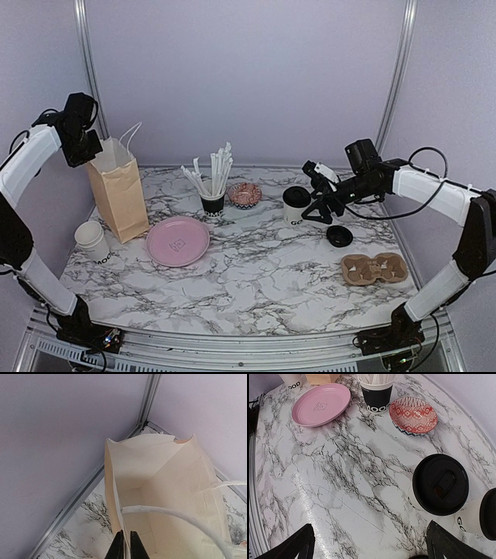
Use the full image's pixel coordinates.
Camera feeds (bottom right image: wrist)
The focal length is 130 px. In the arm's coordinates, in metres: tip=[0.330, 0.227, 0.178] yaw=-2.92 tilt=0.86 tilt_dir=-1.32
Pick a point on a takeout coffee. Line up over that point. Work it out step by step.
Takeout coffee: pixel (440, 484)
Where the gripper would land: (373, 525)
Gap right in the picture ≈ 0.086 m
Gap up in the picture ≈ 0.047 m
Picture right, in the arm's axes = (cos(yaw), sin(yaw)) = (cos(-2.92), sin(-2.92)) = (-0.976, -0.220)
Picture up, in the arm's axes = (-sin(yaw), cos(yaw)) = (0.220, -0.976)
Move = gap right × picture right + gap up × picture up = 0.086 × (-0.976, -0.220) + 0.047 × (0.220, -0.976) = (-0.074, -0.065) m
New position = tip + move = (0.330, 0.227) + (-0.074, -0.065) = (0.256, 0.162) m
Length of the move = √((-0.074)² + (-0.065)²) = 0.098 m
Lined up before moving (within 0.02 m)? 0.098 ≥ 0.02, so no
